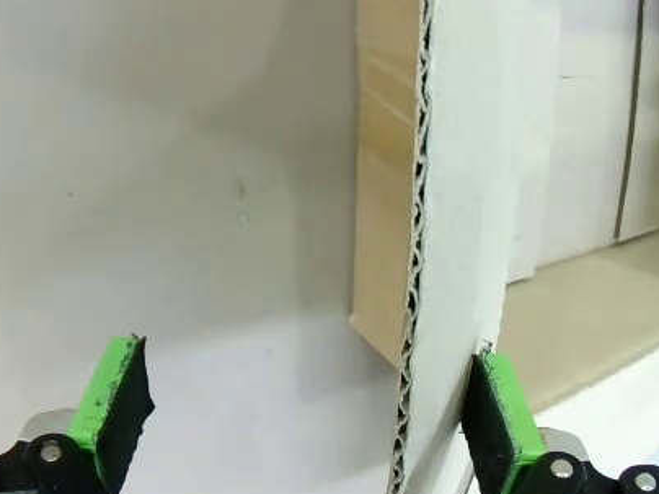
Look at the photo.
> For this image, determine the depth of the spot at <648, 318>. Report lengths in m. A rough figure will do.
0.31 m.
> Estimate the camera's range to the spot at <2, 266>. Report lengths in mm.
221 mm.
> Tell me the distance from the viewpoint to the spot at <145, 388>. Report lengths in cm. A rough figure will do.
14 cm.
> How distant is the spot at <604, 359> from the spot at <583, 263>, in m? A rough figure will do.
0.11 m.
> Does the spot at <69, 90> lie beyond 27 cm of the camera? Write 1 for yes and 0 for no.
0
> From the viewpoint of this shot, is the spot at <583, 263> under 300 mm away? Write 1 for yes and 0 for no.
0
